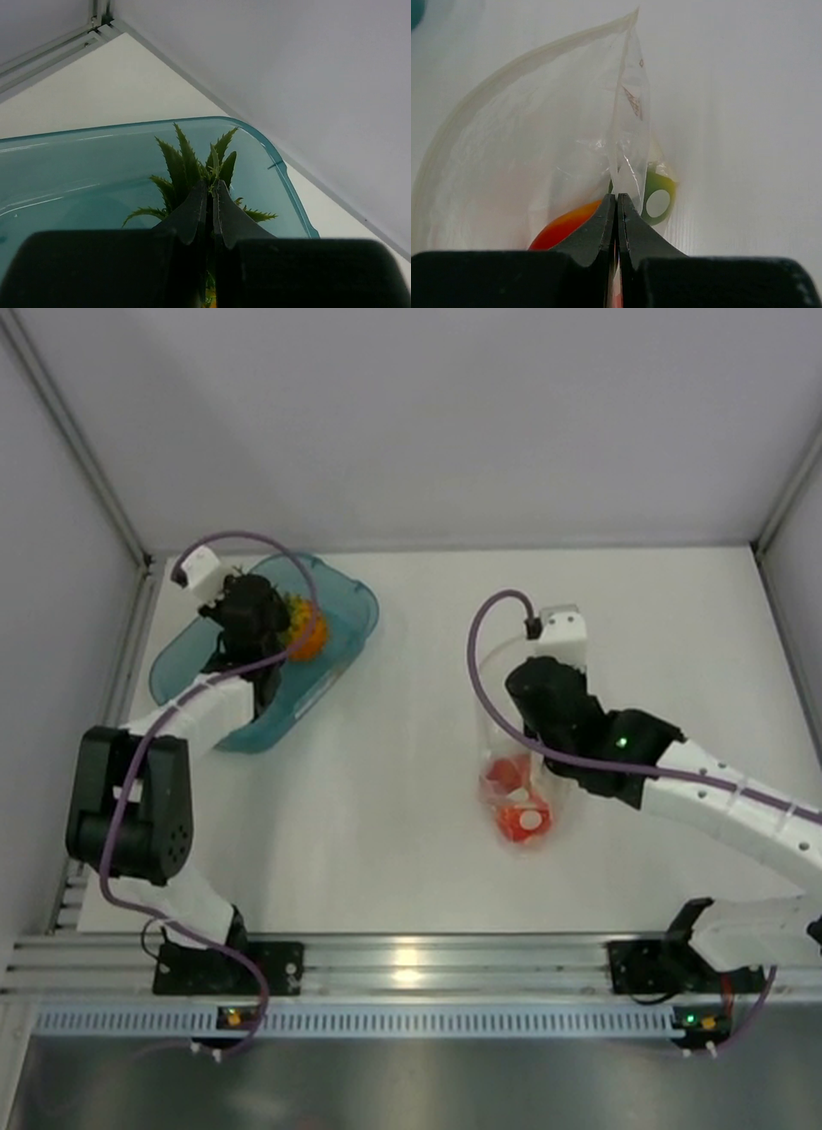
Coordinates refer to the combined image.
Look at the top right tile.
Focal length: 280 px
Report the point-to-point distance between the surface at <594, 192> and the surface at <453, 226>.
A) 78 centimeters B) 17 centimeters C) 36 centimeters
B) 17 centimeters

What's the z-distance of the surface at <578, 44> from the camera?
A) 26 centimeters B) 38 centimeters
B) 38 centimeters

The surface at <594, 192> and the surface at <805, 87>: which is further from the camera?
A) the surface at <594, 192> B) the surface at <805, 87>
B) the surface at <805, 87>

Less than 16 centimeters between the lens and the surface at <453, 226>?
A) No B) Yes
A) No

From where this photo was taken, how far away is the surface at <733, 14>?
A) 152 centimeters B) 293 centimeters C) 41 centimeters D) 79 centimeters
C) 41 centimeters

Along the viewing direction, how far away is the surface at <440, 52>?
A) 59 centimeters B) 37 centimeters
B) 37 centimeters

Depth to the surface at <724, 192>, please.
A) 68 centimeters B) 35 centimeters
B) 35 centimeters

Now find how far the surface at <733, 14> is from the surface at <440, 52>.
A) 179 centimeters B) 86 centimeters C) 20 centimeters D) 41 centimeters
D) 41 centimeters

